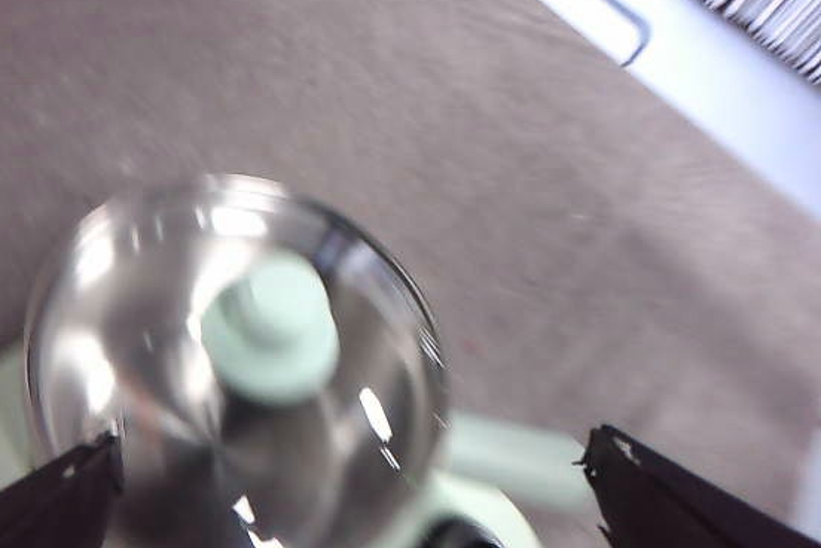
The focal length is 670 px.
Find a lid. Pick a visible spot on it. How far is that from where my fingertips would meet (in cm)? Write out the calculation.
Where the fingertips would meet: at (361, 450), depth ≈ 12.3 cm
Lid: at (280, 432), depth ≈ 23.3 cm
Ahead = object depth − fingertip depth = 23.3 − 12.3 = 11.0 cm
Right of the fingertips ≈ -2.7 cm
Down from the fingertips ≈ 2.0 cm
Distance = √(ahead² + right² + down²) = √(11.0² + (-2.7)² + 2.0²) = 11.5 cm
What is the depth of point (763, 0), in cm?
293.8
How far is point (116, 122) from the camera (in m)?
0.479
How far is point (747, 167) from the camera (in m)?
0.741
